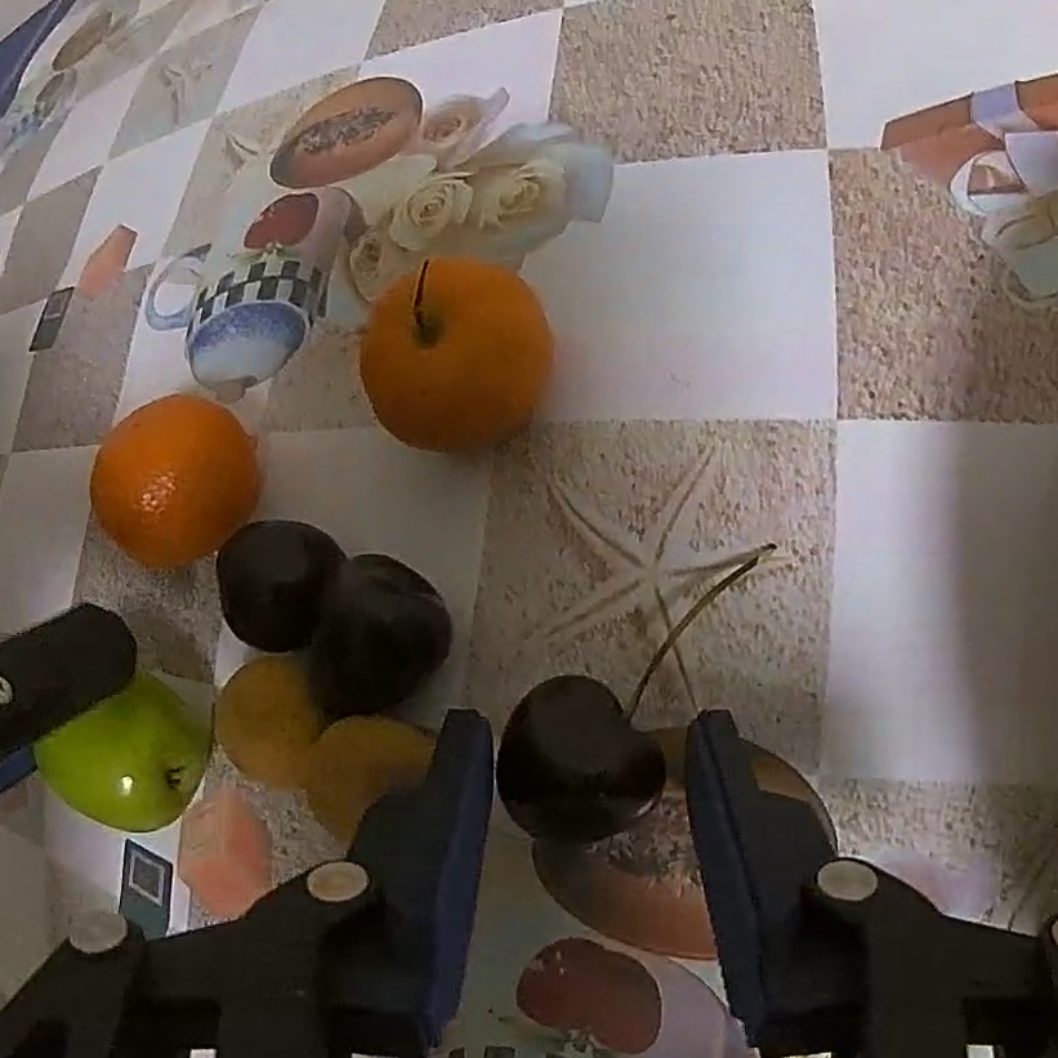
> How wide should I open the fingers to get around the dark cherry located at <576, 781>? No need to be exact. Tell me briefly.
About 24 millimetres.
